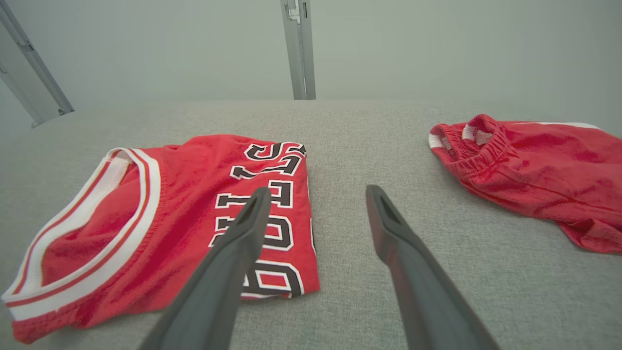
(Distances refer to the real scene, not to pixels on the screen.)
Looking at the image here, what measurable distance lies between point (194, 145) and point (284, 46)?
536mm

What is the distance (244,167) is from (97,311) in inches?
5.71

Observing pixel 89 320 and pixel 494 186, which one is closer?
pixel 89 320

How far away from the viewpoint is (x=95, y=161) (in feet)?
1.049

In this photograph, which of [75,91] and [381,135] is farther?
[75,91]

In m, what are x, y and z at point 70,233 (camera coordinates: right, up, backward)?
(-0.186, -0.045, -0.177)

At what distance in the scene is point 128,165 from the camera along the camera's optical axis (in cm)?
23.3

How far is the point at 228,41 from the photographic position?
0.662 metres

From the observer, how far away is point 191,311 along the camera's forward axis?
57 mm

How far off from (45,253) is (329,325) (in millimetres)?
208

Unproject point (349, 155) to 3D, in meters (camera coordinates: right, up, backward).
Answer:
(0.045, 0.022, -0.275)

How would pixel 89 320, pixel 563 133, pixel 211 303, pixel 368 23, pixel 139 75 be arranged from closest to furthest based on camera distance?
pixel 211 303 < pixel 89 320 < pixel 563 133 < pixel 368 23 < pixel 139 75

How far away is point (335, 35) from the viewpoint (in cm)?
62.3

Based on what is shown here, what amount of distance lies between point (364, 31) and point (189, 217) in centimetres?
62.8

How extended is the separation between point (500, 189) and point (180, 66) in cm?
85.0

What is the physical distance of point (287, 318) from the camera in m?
0.160

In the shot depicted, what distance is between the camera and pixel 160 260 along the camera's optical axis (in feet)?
0.571

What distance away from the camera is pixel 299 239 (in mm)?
174

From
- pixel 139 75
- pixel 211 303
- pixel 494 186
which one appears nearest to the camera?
pixel 211 303

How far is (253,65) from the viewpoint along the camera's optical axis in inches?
27.54

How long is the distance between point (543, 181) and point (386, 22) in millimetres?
554

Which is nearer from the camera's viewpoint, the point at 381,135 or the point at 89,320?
the point at 89,320

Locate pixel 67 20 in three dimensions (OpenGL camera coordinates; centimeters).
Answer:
(-73.7, 47.1, -67.5)
